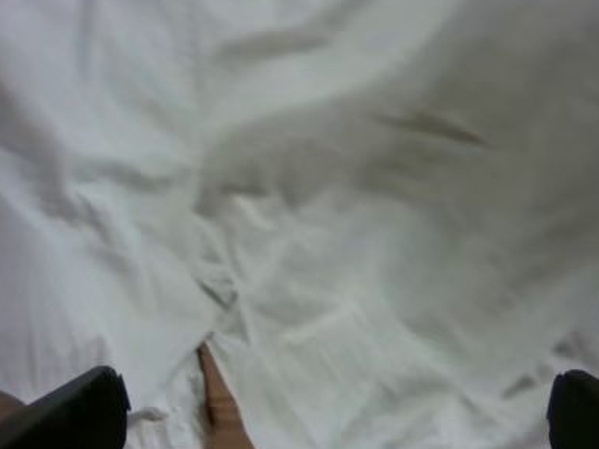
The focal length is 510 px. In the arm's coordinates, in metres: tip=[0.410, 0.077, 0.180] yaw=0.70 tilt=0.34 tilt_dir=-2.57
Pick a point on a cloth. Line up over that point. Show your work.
Cloth: at (283, 144)
Spot straight below the gripper: (459, 148)
Offset right in the picture ≈ -0.099 m
Offset up in the picture ≈ -0.008 m
Picture right, in the arm's axes = (cos(yaw), sin(yaw)) = (cos(0.70), sin(0.70)) = (0.765, 0.644)
Picture up, in the arm's axes = (-sin(yaw), cos(yaw)) = (-0.644, 0.765)
Move = offset right × picture right + offset up × picture up = -0.099 × (0.765, 0.644) + (-0.008) × (-0.644, 0.765) = (-0.071, -0.070) m
Goal = tip + move = (0.410, 0.077) + (-0.071, -0.070) = (0.339, 0.007) m
Length of the move = √((-0.071)² + (-0.070)²) = 0.100 m
Lined up to begin with (within 0.02 m)? 0.100 ≥ 0.02, so no
